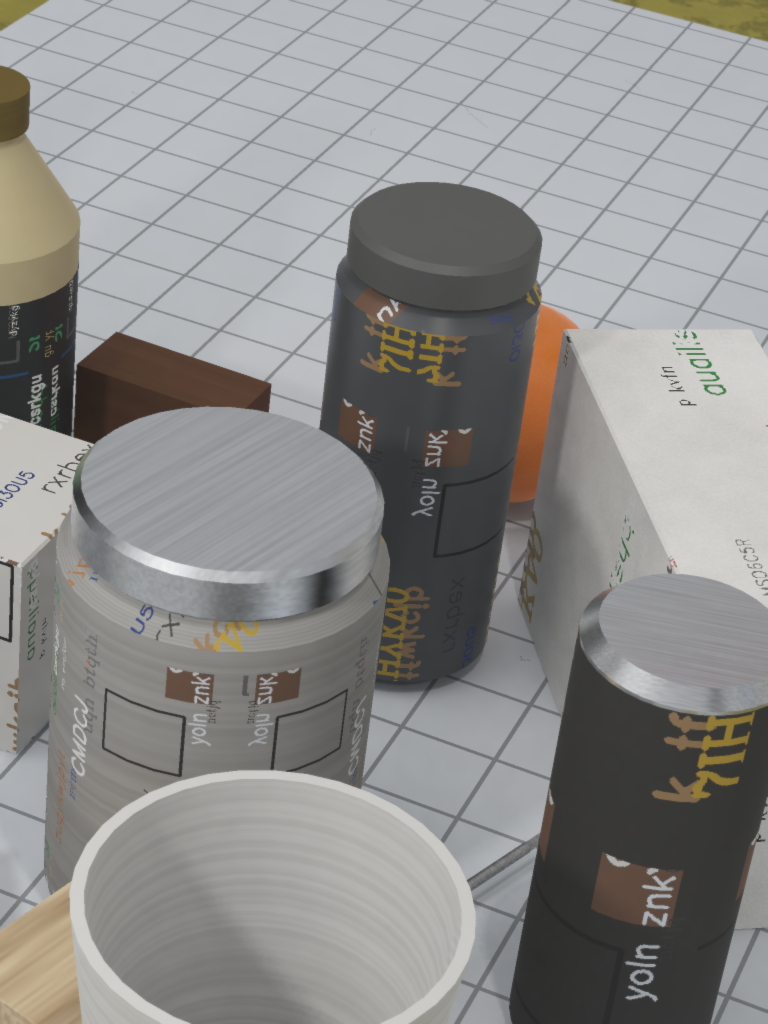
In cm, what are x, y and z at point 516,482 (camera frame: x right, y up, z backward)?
(4.5, 1.0, -84.3)

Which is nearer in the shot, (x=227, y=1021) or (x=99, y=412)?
(x=227, y=1021)

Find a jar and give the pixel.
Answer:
(435, 402)

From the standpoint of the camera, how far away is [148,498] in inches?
24.21

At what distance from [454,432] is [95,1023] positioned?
253 millimetres

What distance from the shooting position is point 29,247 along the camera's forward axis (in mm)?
768

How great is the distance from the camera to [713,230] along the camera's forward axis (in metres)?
1.07

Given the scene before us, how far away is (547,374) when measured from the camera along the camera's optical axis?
83.3 centimetres

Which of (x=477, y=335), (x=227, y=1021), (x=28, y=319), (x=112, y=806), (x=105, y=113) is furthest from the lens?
(x=105, y=113)

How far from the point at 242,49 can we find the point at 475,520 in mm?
487

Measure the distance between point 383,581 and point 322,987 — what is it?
0.343 ft

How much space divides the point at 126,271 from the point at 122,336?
4.86 inches

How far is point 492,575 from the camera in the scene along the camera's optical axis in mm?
772

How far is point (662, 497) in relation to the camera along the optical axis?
693 mm

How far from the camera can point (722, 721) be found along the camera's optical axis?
57.4 centimetres

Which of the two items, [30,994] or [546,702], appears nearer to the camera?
[30,994]

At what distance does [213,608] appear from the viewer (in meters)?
0.60

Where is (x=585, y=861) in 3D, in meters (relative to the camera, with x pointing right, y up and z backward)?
(0.049, -0.085, -0.607)
